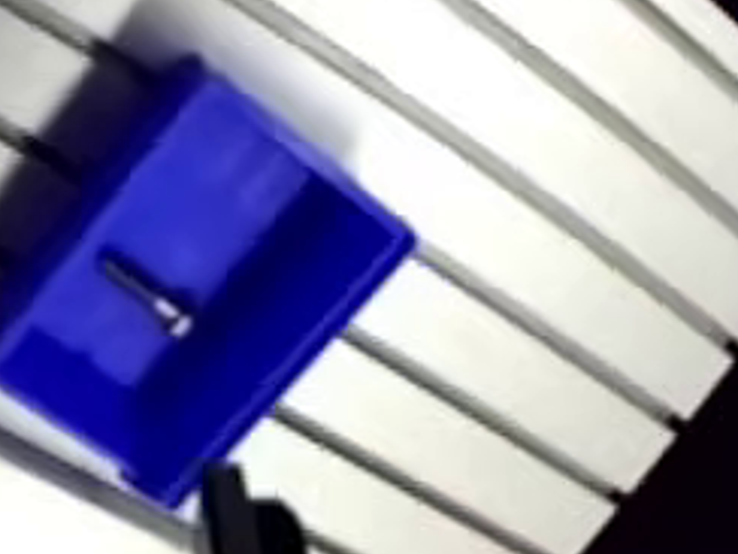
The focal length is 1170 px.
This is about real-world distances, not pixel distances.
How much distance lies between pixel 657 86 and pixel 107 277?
0.264 m

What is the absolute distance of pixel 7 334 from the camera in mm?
421

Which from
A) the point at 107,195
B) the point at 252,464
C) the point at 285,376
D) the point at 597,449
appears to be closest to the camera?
the point at 107,195

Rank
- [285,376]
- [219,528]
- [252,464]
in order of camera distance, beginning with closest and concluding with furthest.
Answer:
1. [219,528]
2. [285,376]
3. [252,464]

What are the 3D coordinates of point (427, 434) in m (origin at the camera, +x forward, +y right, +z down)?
(0.559, 0.029, 0.075)

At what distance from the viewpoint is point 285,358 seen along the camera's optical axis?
0.454m

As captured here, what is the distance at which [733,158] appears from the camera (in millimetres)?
540

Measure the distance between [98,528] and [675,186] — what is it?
31.8cm

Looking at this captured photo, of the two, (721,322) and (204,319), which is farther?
(721,322)

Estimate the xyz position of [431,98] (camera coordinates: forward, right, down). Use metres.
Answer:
(0.498, 0.028, -0.076)

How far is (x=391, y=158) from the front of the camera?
0.504 metres

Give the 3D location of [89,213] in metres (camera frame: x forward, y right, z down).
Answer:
(0.422, -0.103, -0.024)

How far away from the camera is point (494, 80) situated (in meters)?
0.502

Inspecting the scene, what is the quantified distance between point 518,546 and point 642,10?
0.917ft

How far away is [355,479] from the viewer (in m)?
0.561

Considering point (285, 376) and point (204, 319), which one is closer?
point (285, 376)

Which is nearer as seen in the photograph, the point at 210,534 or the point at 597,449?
the point at 210,534

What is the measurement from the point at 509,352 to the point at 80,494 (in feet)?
0.700

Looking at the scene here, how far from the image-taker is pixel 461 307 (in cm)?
53.7

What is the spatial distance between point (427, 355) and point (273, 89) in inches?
5.72

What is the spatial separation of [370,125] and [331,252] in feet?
0.202

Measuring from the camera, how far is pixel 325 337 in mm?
448

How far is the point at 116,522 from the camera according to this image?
52.8cm
